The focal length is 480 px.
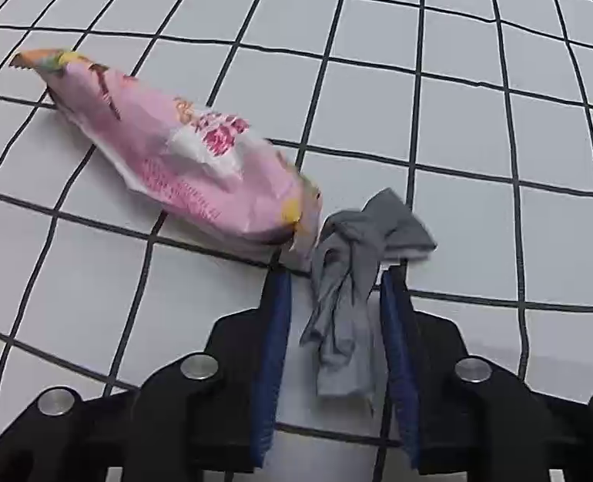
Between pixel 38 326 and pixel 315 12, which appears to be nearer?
pixel 38 326

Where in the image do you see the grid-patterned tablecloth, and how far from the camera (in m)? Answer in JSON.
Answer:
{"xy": [490, 31], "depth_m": 0.194}

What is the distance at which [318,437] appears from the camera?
12.3cm

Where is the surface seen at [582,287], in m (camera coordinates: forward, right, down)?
(0.138, 0.095, 0.019)

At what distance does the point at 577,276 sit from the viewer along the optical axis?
14.0 centimetres

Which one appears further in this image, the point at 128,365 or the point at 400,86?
the point at 400,86

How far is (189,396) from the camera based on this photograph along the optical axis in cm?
7.7

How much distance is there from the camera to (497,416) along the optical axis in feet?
0.23

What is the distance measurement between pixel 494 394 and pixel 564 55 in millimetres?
188

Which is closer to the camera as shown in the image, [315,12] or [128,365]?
[128,365]

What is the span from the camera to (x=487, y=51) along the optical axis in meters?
0.19

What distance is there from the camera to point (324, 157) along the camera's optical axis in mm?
163

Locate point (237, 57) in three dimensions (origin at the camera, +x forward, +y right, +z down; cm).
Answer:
(18.5, -2.6, -7.5)

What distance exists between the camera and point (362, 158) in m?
0.16

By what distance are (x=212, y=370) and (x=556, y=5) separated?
247 millimetres

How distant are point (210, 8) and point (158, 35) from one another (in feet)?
0.09

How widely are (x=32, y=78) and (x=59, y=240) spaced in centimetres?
9.0

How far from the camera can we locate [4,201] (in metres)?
0.15
